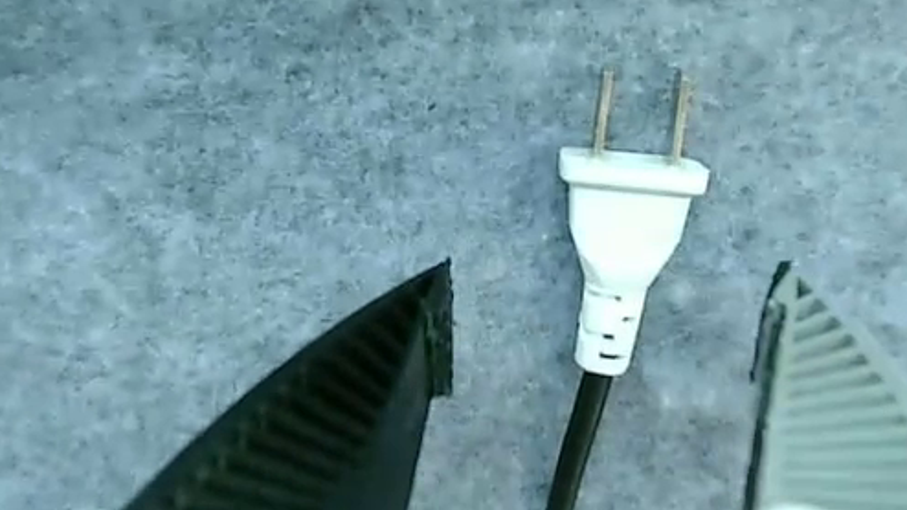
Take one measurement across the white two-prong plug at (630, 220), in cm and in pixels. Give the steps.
Physical size ≈ 1.9 cm
Edges: (570, 226), (685, 216)
Apparent size = √((685 − 570)² + (226 − 216)²) = 115 px
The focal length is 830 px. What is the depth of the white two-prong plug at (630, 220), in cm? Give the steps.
Depth = focal length × physical size ÷ apparent size = 830 × 1.9 ÷ 115 = 13.7 cm
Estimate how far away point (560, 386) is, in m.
0.156
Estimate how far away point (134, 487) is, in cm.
16.8
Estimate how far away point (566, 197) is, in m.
0.145
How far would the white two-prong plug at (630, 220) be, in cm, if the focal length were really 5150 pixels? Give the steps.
Depth = focal length × physical size ÷ apparent size = 5150 × 1.9 ÷ 115 = 85.1 cm
